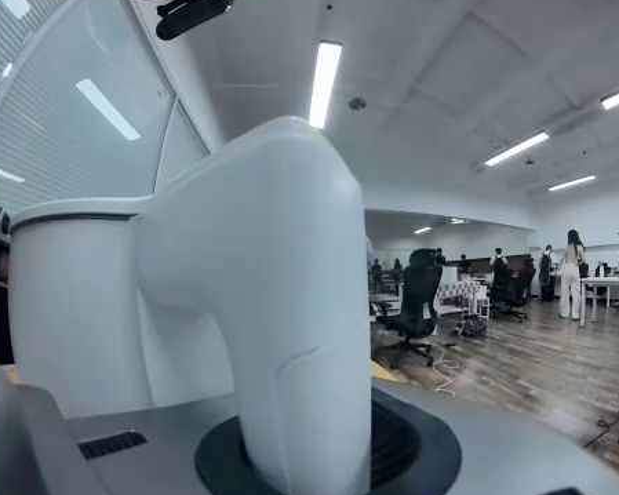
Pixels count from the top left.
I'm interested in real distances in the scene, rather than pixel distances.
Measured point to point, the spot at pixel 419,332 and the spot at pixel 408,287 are 44.2 centimeters apart.
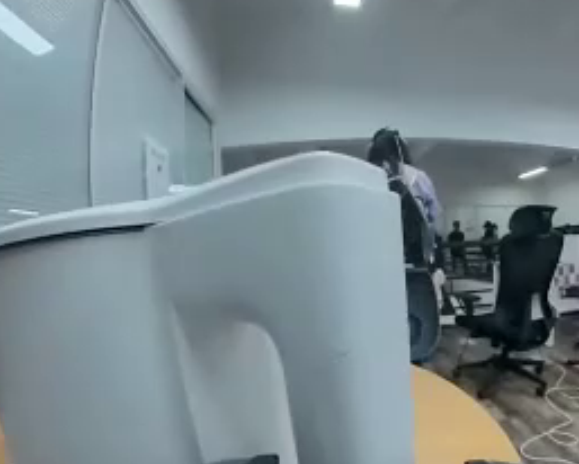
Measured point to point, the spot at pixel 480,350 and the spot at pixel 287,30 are 381.8 centimeters apart.
